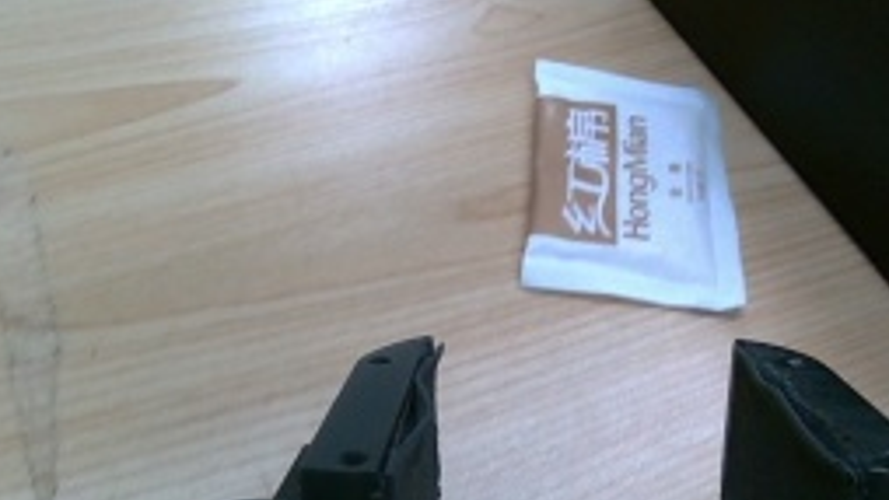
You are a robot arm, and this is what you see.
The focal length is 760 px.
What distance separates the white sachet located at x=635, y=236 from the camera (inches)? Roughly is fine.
7 in
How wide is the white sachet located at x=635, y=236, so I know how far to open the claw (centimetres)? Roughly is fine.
5 cm
